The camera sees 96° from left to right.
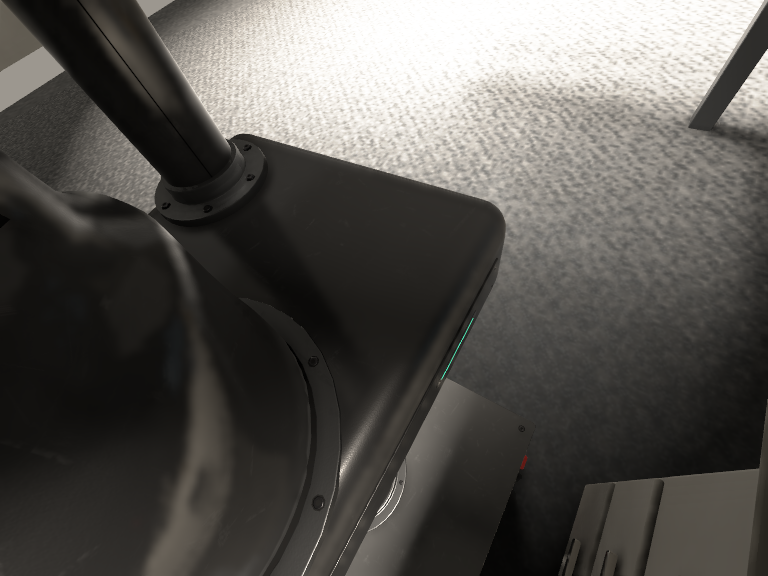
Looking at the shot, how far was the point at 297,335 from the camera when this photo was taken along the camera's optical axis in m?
0.19

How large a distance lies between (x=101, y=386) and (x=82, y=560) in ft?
0.12

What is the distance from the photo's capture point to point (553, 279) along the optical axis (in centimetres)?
107.5

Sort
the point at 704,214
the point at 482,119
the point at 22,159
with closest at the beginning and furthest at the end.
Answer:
1. the point at 704,214
2. the point at 482,119
3. the point at 22,159

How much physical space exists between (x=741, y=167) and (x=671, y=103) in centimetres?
39.7

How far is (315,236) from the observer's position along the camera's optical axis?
0.22m

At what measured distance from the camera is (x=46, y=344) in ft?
0.23

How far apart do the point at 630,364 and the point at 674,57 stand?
1.50 meters

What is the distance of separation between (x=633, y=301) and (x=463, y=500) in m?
0.79

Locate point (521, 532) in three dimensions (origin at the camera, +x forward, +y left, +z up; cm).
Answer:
(77.3, -30.8, -54.8)

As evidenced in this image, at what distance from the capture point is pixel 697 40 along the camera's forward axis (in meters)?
1.55

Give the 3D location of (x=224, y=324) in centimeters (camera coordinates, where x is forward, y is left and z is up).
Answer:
(10.6, 4.9, -1.1)

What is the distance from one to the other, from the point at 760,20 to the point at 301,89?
184.6 cm

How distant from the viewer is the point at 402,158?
1490 mm

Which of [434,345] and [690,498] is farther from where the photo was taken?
[690,498]

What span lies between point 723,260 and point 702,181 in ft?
1.08

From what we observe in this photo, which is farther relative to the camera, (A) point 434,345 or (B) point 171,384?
(A) point 434,345

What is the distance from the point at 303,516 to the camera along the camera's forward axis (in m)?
0.14

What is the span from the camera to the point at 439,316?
0.605 feet

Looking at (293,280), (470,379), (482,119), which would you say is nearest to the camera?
(293,280)

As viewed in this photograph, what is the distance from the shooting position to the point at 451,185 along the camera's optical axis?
135.7cm

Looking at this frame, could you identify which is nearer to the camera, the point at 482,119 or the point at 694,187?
the point at 694,187

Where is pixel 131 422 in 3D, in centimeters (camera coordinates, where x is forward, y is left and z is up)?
(8.0, 5.8, -3.1)
